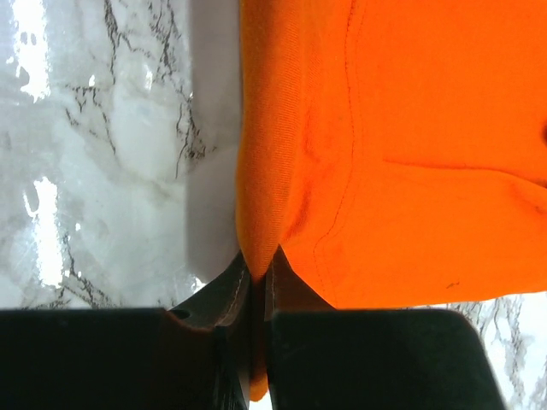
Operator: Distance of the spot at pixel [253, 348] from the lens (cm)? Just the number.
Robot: 11.3
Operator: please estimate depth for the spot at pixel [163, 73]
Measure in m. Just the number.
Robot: 0.142
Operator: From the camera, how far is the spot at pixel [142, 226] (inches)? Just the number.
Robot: 6.0
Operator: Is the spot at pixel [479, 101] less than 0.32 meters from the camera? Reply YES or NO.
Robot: YES.
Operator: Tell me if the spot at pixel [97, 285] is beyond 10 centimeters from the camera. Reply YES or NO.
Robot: YES.
